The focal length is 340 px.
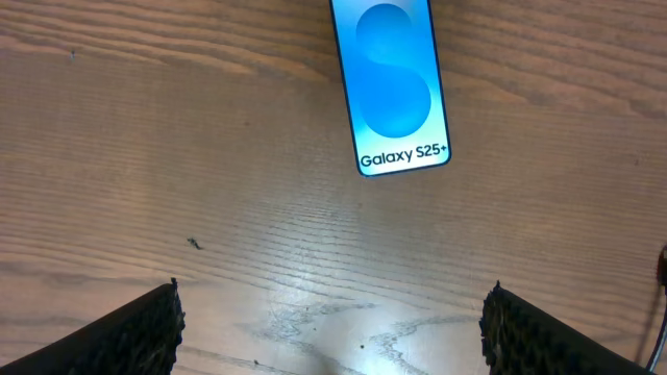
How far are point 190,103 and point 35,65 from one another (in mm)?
134

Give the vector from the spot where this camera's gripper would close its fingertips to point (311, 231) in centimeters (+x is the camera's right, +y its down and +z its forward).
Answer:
(-2.0, 0.3, 18.9)

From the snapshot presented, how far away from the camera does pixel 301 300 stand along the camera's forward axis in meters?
0.29

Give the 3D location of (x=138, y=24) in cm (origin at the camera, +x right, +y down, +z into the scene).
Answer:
(-16.1, -13.3, 27.2)

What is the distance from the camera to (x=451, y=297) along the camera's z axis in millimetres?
286

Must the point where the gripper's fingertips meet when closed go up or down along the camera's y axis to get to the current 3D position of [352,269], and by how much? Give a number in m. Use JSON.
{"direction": "down", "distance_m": 0.035}

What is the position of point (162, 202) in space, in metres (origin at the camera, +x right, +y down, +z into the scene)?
(-0.148, 0.012, 0.286)

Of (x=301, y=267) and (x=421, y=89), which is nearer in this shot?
(x=421, y=89)

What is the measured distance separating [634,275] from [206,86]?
0.39 m

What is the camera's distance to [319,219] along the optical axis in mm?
283

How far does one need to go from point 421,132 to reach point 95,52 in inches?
10.79

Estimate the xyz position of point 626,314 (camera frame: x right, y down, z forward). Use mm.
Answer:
(244, 106, 281)

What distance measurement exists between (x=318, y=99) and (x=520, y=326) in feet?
0.74

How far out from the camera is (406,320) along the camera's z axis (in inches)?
11.39

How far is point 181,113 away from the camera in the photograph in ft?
0.91

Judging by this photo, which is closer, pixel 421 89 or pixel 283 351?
pixel 421 89

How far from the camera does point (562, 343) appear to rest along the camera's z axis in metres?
0.07

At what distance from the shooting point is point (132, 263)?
0.29 m

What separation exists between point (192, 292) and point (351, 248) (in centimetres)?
14.4

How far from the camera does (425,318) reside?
28.9cm

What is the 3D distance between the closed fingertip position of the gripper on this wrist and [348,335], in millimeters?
219

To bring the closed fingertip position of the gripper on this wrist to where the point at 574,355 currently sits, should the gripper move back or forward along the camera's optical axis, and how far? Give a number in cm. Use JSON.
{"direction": "back", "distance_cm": 3.0}

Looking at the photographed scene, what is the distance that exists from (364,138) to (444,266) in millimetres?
126

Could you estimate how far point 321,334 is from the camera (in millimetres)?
293
